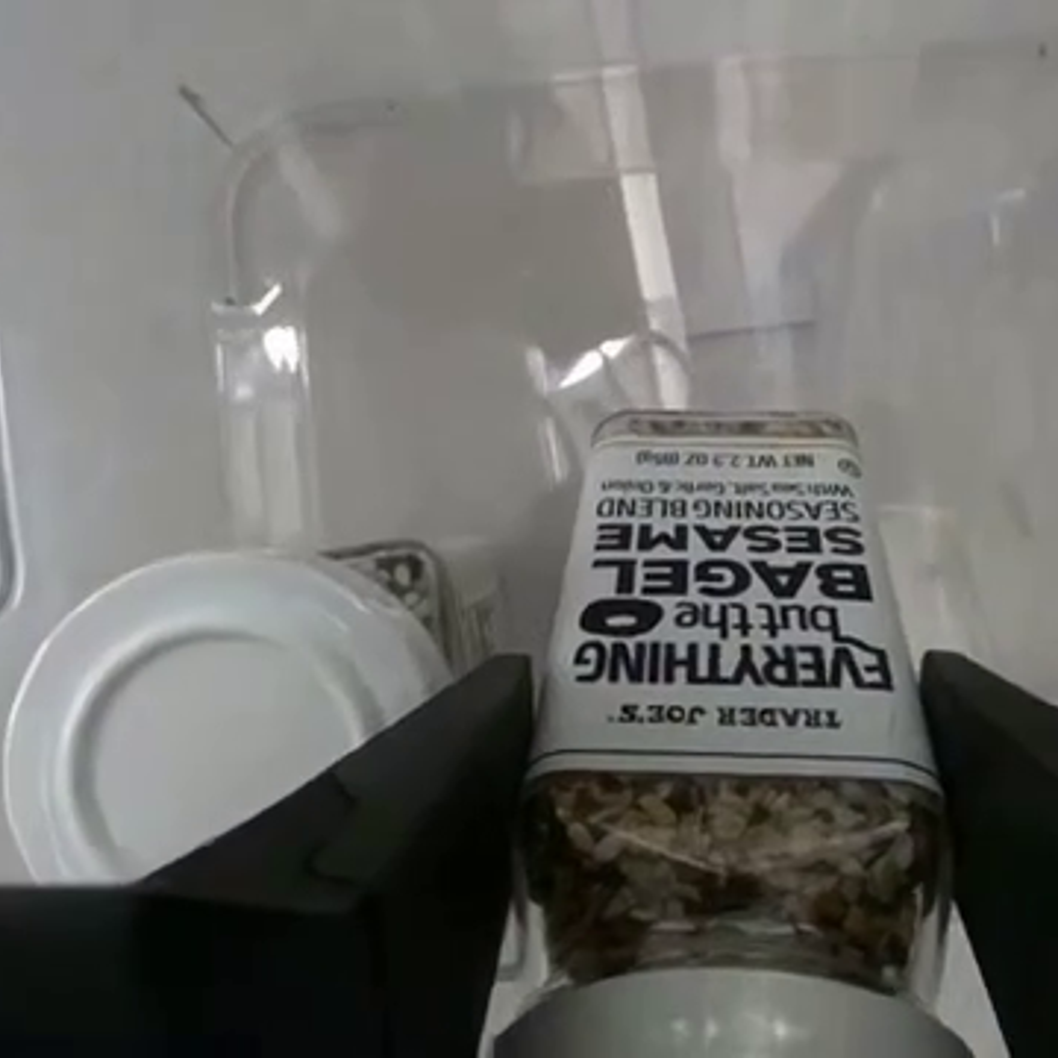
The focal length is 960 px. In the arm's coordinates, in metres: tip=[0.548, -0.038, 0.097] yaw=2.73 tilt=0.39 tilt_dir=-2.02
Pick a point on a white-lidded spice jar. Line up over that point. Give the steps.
White-lidded spice jar: at (727, 589)
Spot straight below the gripper: (731, 703)
Gap right in the image ≈ -0.001 m
Gap up in the image ≈ 0.013 m
Image right, in the arm's axes = (cos(yaw), sin(yaw)) = (cos(2.73), sin(2.73)) = (-0.916, 0.400)
Image up, in the arm's axes = (-sin(yaw), cos(yaw)) = (-0.400, -0.916)
Move = gap right * image right + gap up * image up = -0.001 * (-0.916, 0.400) + 0.013 * (-0.400, -0.916) = (-0.004, -0.012) m
Target = tip + move = (0.548, -0.038) + (-0.004, -0.012) = (0.544, -0.050) m
Length of the move = sqrt((-0.004)^2 + (-0.012)^2) = 0.013 m
Lined up before the move (within 0.02 m)? 0.013 < 0.02, so yes
